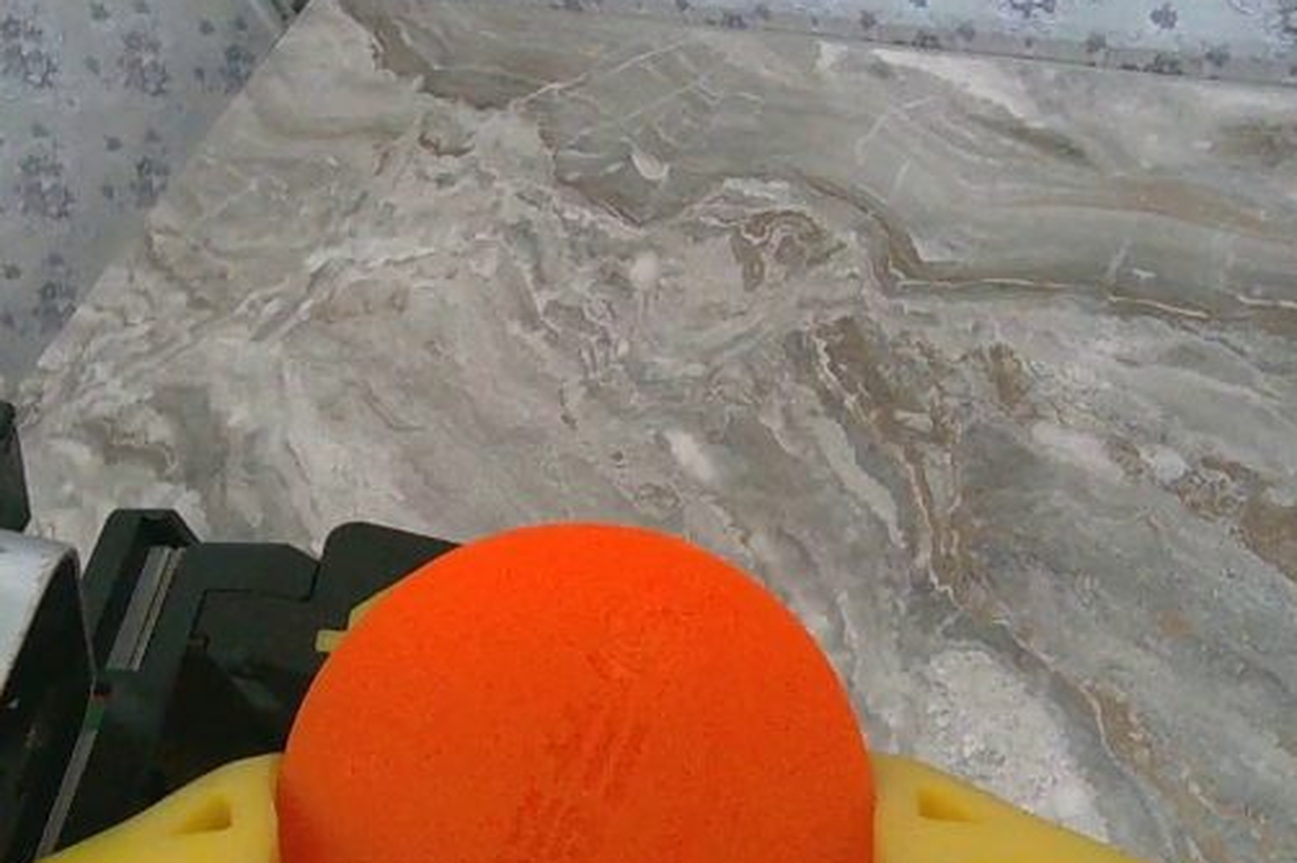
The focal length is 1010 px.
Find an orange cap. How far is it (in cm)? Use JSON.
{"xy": [577, 791], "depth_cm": 8.4}
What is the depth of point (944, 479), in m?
0.412
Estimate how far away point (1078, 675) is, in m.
0.362
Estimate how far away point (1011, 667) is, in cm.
37.1
